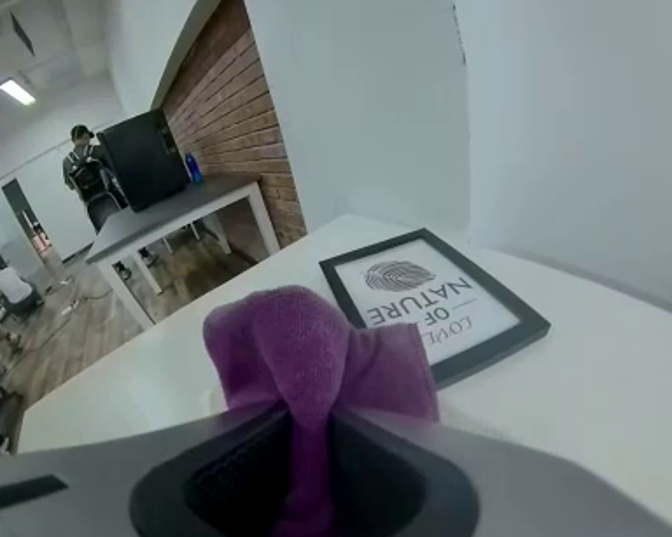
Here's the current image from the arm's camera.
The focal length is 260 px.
Camera distance of the spot at x=506, y=364? Use a full sentence.
The depth of the spot at x=506, y=364 is 0.186 m.

Depth of the soft purple cloth @ x=312, y=347 from the viewer? Use a full sentence.
The picture puts the soft purple cloth @ x=312, y=347 at a depth of 0.101 m.

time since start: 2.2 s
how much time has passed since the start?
2.2 seconds have passed since the start.

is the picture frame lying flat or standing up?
lying flat on the table

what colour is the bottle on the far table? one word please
blue

how much behind the spot at x=328, y=408 is the spot at x=109, y=310
Use a full sentence.
The spot at x=109, y=310 sits deeper in the scene than the spot at x=328, y=408, by 1.897 m.

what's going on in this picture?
a gripper is holding a purple cloth over a white table next to a framed print, with a person and another table in the background.

